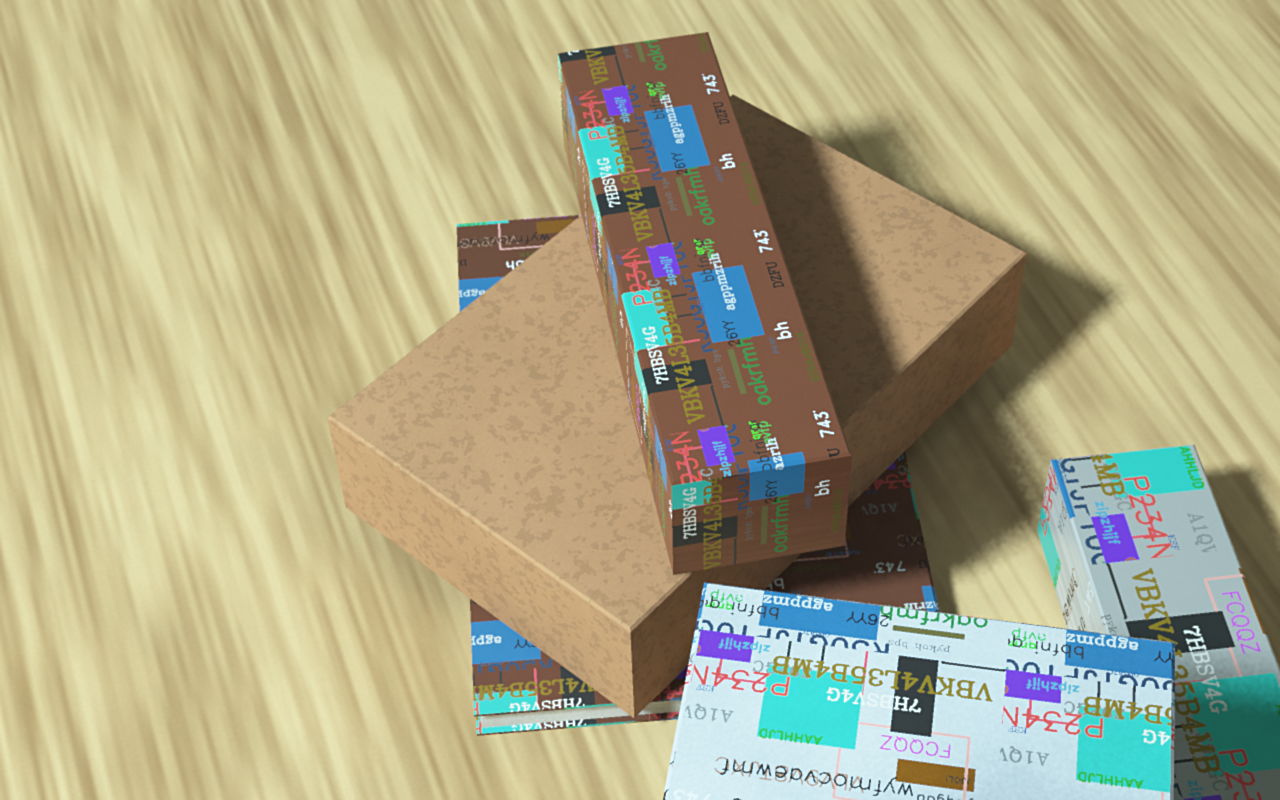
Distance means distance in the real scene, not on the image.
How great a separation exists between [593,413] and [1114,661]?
22.4 cm

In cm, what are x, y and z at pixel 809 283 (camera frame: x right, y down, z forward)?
(5.2, -3.6, 65.5)

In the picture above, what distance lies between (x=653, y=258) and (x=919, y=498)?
5.00 inches

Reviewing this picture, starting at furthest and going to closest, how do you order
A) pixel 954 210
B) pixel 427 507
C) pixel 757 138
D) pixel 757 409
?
pixel 954 210, pixel 757 138, pixel 427 507, pixel 757 409

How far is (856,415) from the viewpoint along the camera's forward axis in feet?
2.03

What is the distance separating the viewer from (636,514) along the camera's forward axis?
59.7 cm

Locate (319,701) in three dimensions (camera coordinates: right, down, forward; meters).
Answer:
(-0.094, 0.089, 0.624)

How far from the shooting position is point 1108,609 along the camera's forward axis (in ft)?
1.95

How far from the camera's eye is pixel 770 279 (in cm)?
60.0

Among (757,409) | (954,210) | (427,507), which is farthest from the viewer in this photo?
(954,210)

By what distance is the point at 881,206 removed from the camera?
2.220 feet

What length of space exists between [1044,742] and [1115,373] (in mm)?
300

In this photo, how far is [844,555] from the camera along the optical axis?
0.64 metres

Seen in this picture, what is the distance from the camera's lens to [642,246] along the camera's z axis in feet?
2.00

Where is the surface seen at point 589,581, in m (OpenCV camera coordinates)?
(-0.014, 0.050, 0.582)

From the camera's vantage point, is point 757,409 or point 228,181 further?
point 228,181

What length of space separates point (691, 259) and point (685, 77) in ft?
0.26

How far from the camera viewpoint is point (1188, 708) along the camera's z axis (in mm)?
572

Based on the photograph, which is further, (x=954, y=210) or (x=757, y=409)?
(x=954, y=210)

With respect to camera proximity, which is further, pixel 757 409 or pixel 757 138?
pixel 757 138

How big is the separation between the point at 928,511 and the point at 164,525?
24.1cm

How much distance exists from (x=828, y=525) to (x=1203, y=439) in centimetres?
16.7

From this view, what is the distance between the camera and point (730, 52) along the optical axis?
81.4 centimetres
